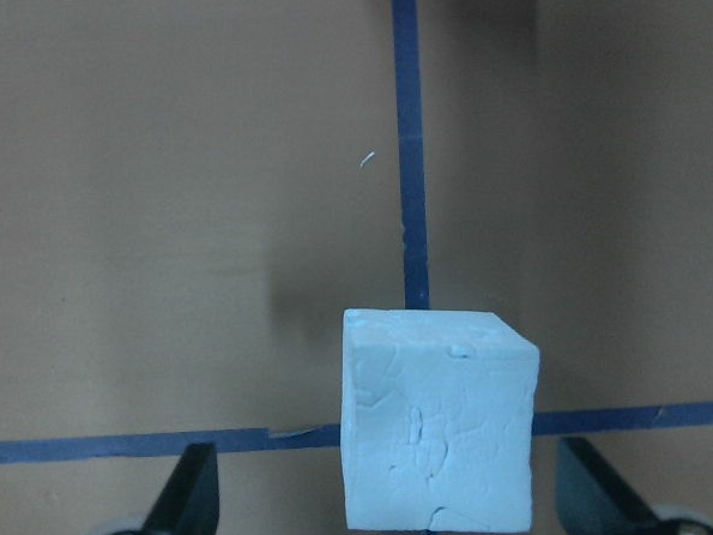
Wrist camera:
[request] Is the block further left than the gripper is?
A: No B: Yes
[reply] A
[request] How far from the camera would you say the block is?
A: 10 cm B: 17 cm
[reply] B
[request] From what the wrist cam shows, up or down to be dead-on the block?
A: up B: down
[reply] A
